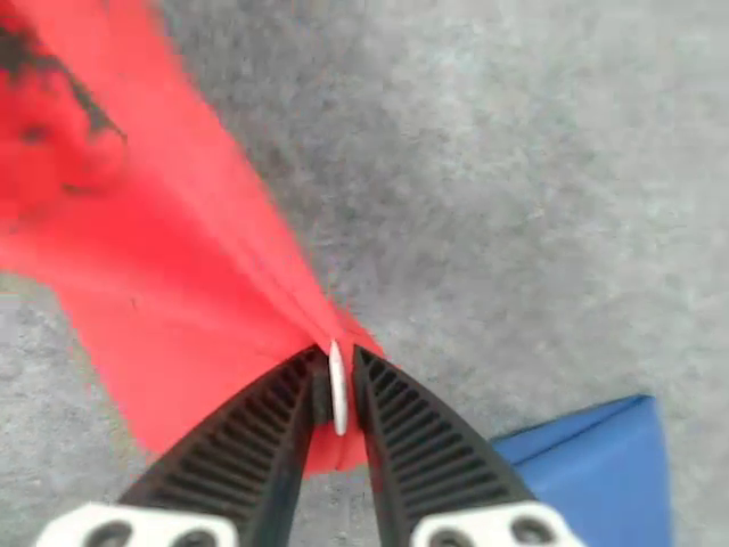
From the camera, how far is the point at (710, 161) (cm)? Approximately 34.7 centimeters.
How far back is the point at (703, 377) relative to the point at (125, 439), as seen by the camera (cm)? It's 10.4 centimeters deeper.
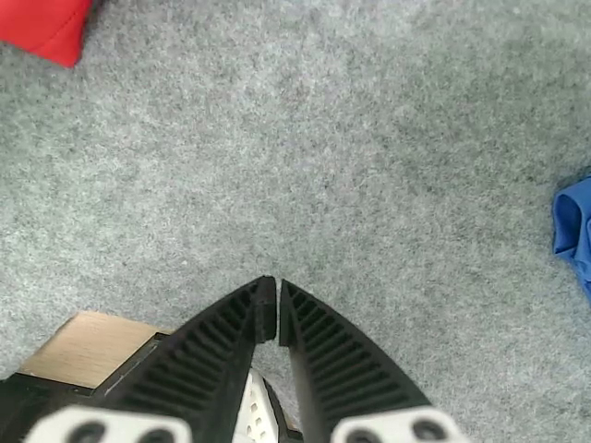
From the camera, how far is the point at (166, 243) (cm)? Approximately 22.7 centimeters.
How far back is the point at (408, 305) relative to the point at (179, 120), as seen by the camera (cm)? It's 3.4 centimeters deeper.
